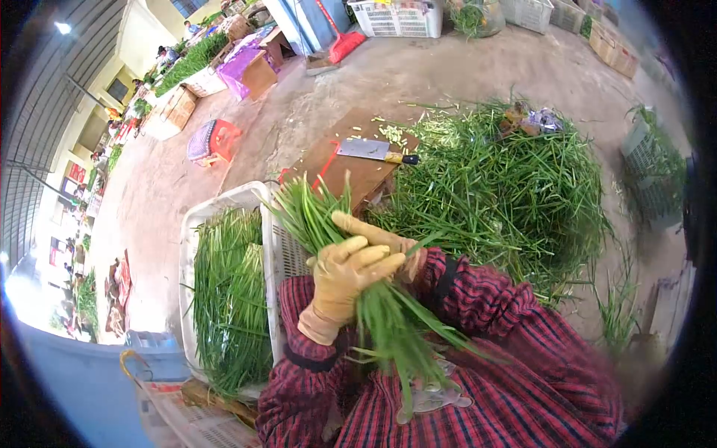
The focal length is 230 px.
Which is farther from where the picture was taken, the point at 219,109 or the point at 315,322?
the point at 219,109

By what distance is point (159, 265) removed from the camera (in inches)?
47.11

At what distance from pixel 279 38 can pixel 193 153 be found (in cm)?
111.5

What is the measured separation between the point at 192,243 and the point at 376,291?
2.703 feet

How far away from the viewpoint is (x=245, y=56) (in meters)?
1.30

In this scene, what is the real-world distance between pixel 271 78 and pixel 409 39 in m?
1.03

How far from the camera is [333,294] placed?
0.29 metres

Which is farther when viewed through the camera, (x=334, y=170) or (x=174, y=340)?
(x=174, y=340)

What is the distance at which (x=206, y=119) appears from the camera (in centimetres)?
158.6

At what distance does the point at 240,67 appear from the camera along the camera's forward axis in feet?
4.01

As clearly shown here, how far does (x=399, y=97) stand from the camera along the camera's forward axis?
109.2cm

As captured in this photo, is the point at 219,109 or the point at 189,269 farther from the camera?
the point at 219,109

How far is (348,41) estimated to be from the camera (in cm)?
132.7

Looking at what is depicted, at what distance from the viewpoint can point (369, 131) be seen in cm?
74.7

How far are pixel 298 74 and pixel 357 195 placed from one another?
1.24m

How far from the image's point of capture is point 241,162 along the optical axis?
1214 mm

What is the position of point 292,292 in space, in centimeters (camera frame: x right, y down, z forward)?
(-13.1, 17.8, 46.7)

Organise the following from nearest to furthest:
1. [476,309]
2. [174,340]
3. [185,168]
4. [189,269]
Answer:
[476,309] < [189,269] < [174,340] < [185,168]

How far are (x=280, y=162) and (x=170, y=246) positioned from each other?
105.4cm

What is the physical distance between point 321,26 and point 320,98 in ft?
2.58

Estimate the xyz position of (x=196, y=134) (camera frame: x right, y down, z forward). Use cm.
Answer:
(-97.1, -47.7, 112.5)

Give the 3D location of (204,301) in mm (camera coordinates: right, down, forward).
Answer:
(-523, 318, 641)

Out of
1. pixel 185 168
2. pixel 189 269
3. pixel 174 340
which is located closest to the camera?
pixel 189 269
